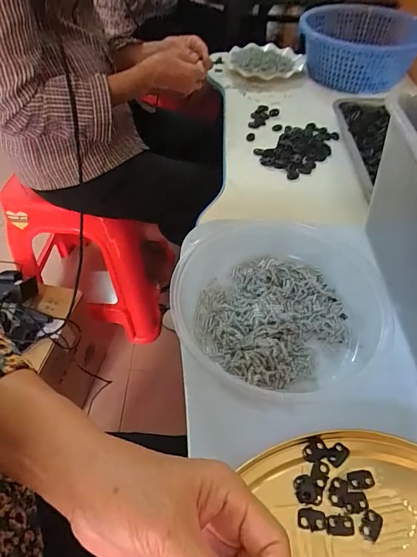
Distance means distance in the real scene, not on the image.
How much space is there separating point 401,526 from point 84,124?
0.678 metres

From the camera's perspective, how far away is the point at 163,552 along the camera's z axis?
18.2 cm

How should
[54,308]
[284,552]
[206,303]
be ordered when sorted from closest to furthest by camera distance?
[284,552]
[206,303]
[54,308]

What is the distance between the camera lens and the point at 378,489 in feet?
0.909

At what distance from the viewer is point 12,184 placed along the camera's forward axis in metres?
0.848

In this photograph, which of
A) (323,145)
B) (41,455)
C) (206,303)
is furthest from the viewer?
(323,145)

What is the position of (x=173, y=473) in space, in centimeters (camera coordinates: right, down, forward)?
(-2.0, 10.8, 20.8)

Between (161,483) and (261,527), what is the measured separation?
0.058 meters

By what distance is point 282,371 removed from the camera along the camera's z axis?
324 mm

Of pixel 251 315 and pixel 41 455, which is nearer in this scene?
pixel 41 455

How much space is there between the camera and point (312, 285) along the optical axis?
37.4 cm

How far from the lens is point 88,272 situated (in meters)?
1.299

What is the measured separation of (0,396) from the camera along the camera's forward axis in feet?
0.876

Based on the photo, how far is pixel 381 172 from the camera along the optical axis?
0.393 m

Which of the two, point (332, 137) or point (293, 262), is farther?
point (332, 137)

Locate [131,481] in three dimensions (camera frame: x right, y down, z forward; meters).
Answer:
(-0.041, 0.108, 0.201)

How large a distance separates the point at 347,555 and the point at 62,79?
69.8 centimetres

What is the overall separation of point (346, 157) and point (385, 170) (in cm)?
26.5

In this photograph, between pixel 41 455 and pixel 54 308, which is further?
pixel 54 308

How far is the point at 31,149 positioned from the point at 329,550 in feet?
2.391

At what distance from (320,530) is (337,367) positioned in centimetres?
12.6

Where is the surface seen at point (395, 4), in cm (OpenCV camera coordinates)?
(51.0, -74.5, 102.9)

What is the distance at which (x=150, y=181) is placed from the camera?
776mm
